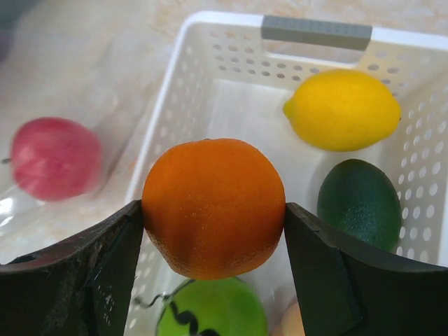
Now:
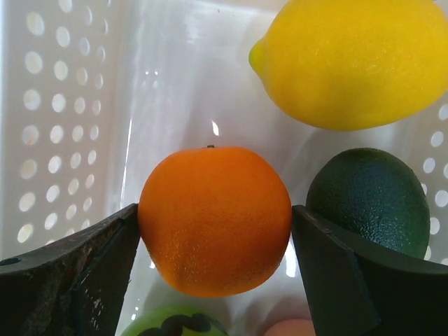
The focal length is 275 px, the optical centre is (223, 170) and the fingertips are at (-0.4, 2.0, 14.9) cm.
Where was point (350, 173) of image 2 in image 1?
[342, 175]
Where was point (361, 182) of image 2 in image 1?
[350, 181]
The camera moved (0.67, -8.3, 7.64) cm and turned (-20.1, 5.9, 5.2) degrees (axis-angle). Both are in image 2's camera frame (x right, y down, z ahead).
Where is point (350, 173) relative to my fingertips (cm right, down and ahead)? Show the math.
Match in image 1: (342, 175)
Lens distortion: small
With the camera's turn undone = (342, 175) rotated by (20.1, -5.9, -5.2) degrees = (311, 67)
Shift in y = 67 − 173 = -106 px
Pixels from centre = 67 − 170 = -103 px
Depth = (focal length × move down − pixels from centre × move ahead) ÷ shift = (275 × (-8.3) − (-103) × 7.64) ÷ (-106) = (-2282.5 − (-786.92)) ÷ (-106) = -1495.58 ÷ (-106) = 14.1 cm
Right of the camera = (x − centre x) × depth ÷ focal length = (350 − 223) × 14.1 ÷ 275 = 6.5 cm
Down from the camera = (y − centre y) × depth ÷ focal length = (173 − 170) × 14.1 ÷ 275 = 0.2 cm
Offset = (right, down, depth) − fingertips = (6.5, 0.2, 14.1) − (-0.4, 2.0, 14.9) = (6.9, -1.8, -0.8) cm
Would closing now pinch that exact spot? no
